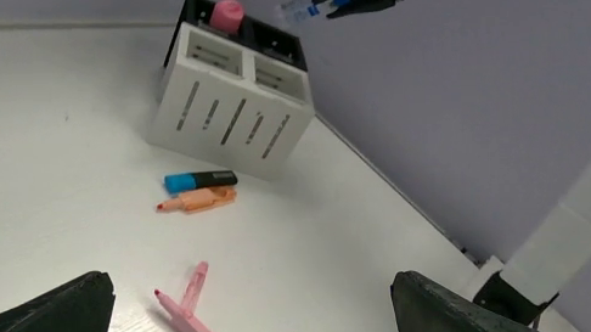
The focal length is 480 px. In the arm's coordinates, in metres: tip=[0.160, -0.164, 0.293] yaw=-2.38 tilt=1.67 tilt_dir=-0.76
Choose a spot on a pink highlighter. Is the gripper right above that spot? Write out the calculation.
Pink highlighter: pixel (184, 321)
Where the gripper would land: below the image
Gap right in the image ≈ 0.046 m
Gap up in the image ≈ 0.167 m
Image right, in the arm's axes = (cos(yaw), sin(yaw)) = (cos(-2.38), sin(-2.38)) = (-0.724, -0.690)
Image up, in the arm's axes = (-sin(yaw), cos(yaw)) = (0.690, -0.724)
Move = gap right × image right + gap up × image up = 0.046 × (-0.724, -0.690) + 0.167 × (0.690, -0.724) = (0.082, -0.153) m
Goal = tip + move = (0.160, -0.164) + (0.082, -0.153) = (0.242, -0.317) m
Length of the move = √(0.082² + (-0.153)²) = 0.174 m
Lined up (within 0.02 m)? 0.174 ≥ 0.02, so no
